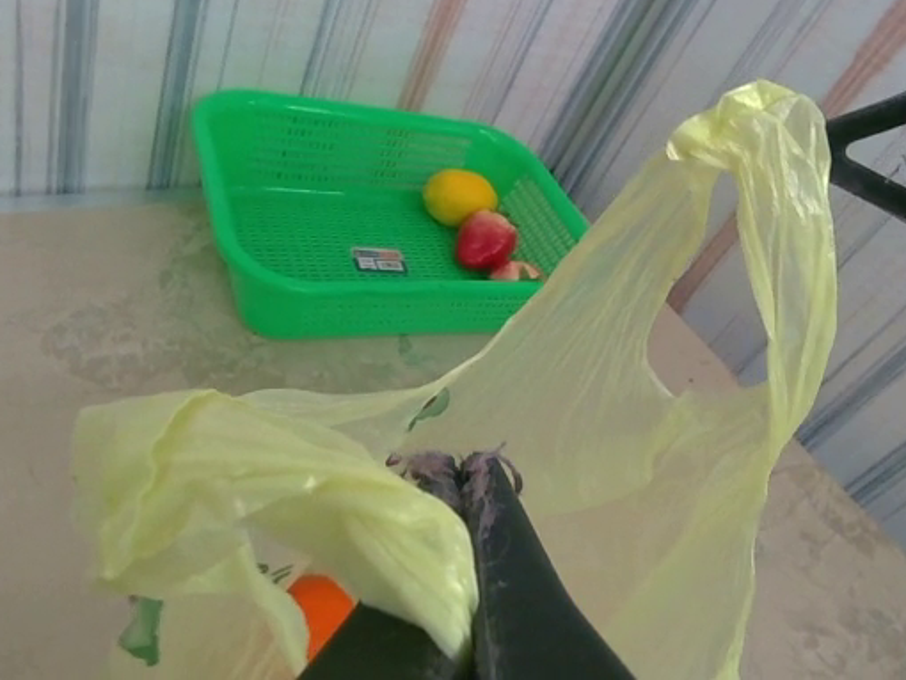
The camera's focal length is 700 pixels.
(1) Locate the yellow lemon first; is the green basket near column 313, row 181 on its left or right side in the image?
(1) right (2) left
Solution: 2
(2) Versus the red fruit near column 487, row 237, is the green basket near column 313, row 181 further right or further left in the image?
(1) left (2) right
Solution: 1
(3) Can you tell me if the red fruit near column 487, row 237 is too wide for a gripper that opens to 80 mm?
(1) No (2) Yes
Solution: 1
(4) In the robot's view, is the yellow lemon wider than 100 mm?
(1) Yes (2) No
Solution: 2
